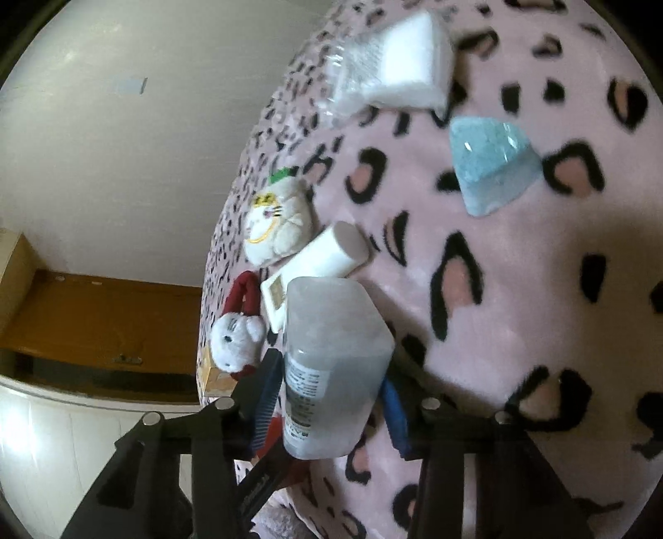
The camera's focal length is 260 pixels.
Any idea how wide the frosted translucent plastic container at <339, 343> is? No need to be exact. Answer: 4 centimeters
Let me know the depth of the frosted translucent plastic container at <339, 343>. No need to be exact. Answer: It's about 8 centimeters away.
